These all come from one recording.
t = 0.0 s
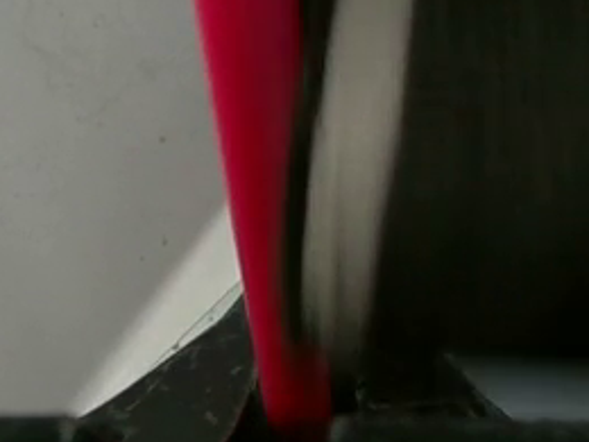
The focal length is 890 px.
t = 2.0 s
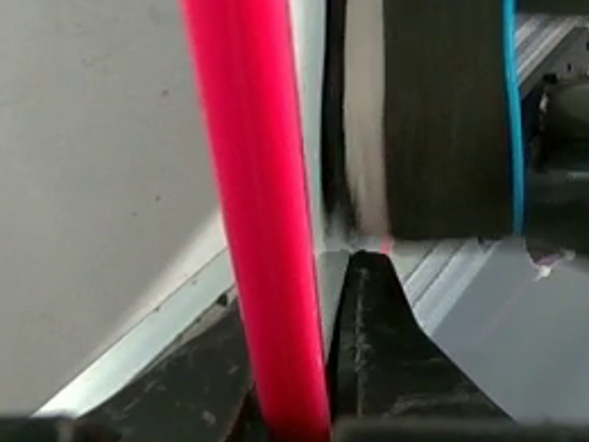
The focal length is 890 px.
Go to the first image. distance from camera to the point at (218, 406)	0.085 metres
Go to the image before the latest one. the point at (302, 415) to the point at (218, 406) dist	0.008 metres
